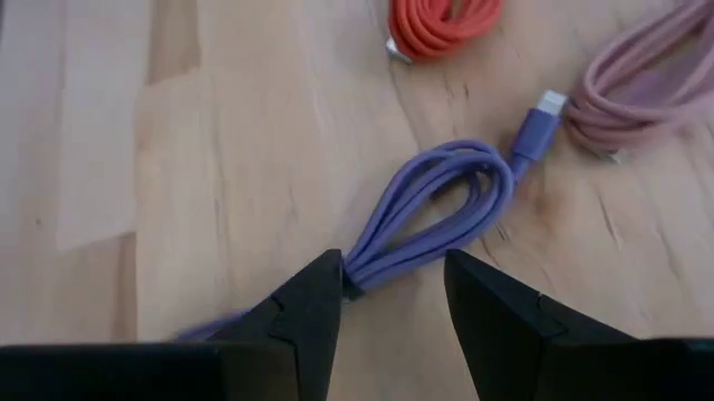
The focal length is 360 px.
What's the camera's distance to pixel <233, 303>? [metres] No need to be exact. 0.13
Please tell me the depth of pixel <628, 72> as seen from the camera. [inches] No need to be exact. 4
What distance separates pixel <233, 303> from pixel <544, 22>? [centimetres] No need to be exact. 15
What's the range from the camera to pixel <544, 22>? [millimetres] 130
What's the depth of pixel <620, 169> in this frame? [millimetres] 112
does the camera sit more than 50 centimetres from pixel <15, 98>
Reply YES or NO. NO
